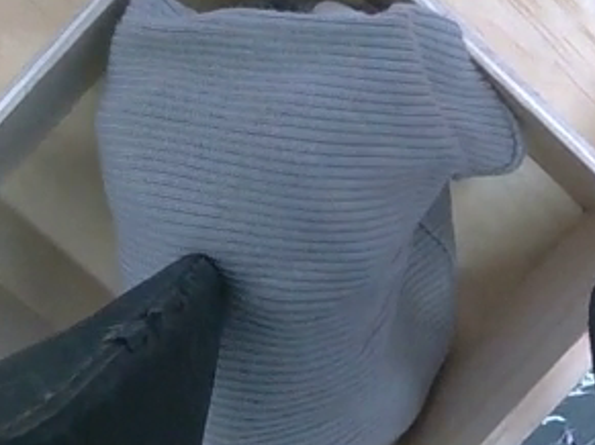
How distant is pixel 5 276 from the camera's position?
0.21 meters

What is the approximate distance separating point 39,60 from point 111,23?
0.057ft

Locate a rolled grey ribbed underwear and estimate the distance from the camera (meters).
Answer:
(289, 190), 0.145 meters

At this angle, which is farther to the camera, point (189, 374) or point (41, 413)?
point (189, 374)

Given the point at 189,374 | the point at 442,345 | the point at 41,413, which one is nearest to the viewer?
the point at 41,413

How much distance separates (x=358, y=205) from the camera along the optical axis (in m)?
0.15

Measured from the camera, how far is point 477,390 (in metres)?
0.19

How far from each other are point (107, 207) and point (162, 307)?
8.8cm

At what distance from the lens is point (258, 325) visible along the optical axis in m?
0.15

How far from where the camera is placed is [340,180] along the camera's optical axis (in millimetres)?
146

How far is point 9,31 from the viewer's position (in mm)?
202

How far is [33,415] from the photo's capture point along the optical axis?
8.8cm

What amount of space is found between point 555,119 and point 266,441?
0.256 feet

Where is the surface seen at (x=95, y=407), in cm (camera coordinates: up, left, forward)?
(-1.9, 2.1, 9.8)

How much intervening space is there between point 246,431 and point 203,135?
2.03 inches

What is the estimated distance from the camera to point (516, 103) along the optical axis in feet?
0.53

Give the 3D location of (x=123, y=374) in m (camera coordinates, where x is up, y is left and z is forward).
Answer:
(-0.018, 0.020, 0.107)
